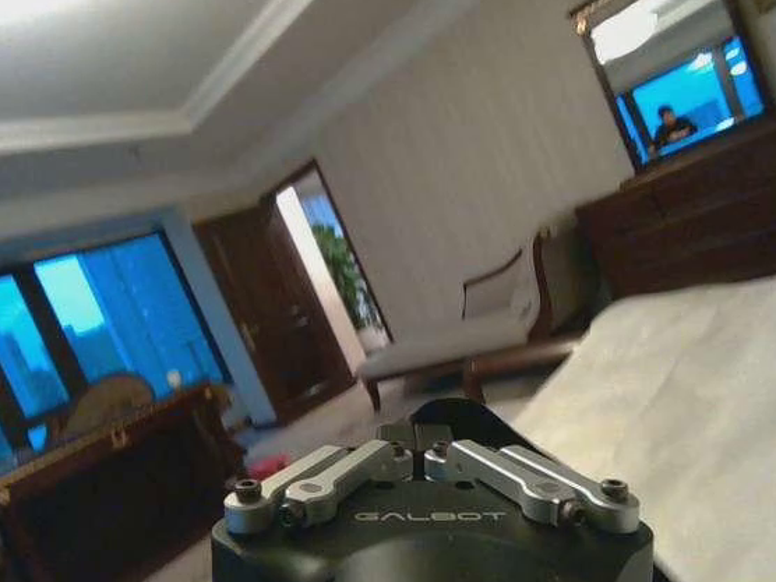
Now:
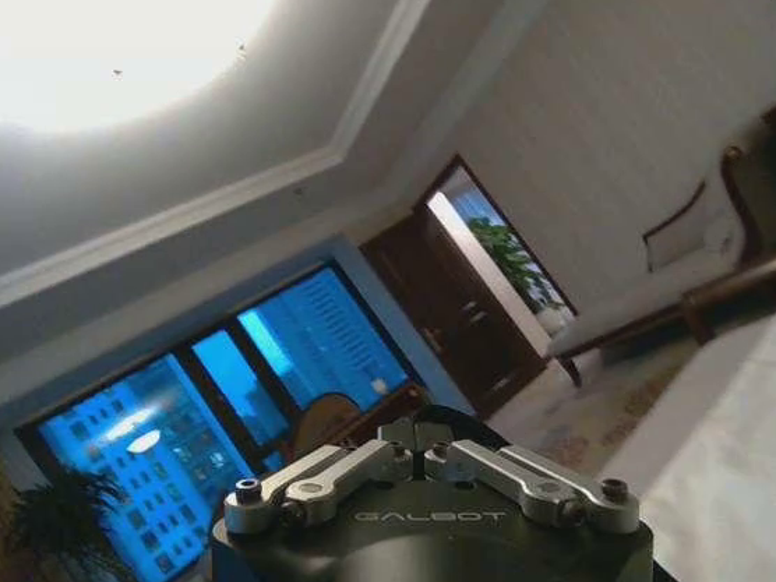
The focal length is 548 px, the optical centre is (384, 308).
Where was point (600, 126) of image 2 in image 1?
[449, 173]
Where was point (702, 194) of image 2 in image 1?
[518, 260]
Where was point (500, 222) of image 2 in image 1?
[341, 235]
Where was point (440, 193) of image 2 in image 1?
[291, 190]
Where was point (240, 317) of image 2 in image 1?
[37, 267]
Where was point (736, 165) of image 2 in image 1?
[545, 246]
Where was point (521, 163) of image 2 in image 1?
[372, 186]
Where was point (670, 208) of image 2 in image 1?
[491, 265]
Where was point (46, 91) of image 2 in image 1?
out of view
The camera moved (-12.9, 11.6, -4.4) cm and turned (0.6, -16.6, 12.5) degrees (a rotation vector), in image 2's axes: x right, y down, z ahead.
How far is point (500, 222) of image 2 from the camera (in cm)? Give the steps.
Match in image 1: (341, 235)
Lens distortion: small
Without the rotation = (341, 235) rotated by (-0.6, 16.6, -12.5) degrees = (486, 233)
Disparity in x = 486 - 500 = -14 px
Pixels from centre = 486 - 384 = 102 px
Depth = (focal length * move right - pixels from centre * move ahead) / disparity = (548 * (-12.9) - 102 * (-4.4)) / (-14) = (-7069.2 - (-448.8)) / (-14) = -6620.4 / (-14) = 472.9 cm
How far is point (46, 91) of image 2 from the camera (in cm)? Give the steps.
Match in image 1: out of view, so can't triangulate
Depth ≈ 198.9 cm
